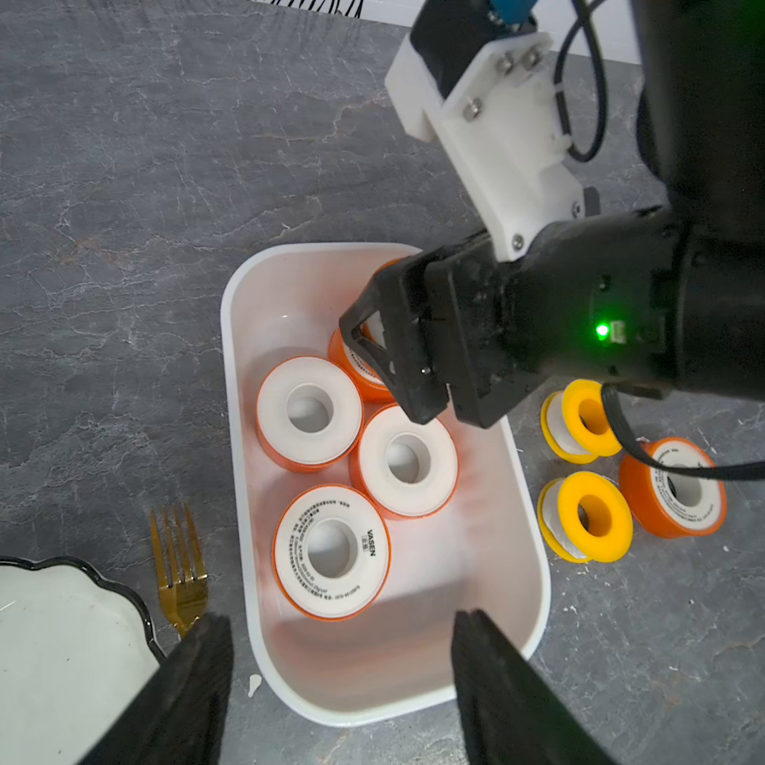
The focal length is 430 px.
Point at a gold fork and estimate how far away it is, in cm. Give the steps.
Position in the image: (179, 563)
Opposite edges: (156, 573), (205, 567)
Span in pixels = sqrt((205 - 156)^2 + (573 - 567)^2) = 49 px
Real span ≈ 2.8 cm
Depth = focal length * real span / span in pixels = 430 * 2.8 / 49 = 24.6 cm
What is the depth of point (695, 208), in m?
0.10
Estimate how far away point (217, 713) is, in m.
0.09
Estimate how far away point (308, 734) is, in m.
0.24
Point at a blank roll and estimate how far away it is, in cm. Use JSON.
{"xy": [310, 414], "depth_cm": 28.9}
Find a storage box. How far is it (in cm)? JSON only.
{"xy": [238, 410], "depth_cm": 23.0}
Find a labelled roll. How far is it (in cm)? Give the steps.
Position in the image: (332, 550)
Opposite edges: (273, 552), (389, 552)
Span in pixels = 389 - 273 = 116 px
Real span ≈ 6.9 cm
Depth = focal length * real span / span in pixels = 430 * 6.9 / 116 = 25.6 cm
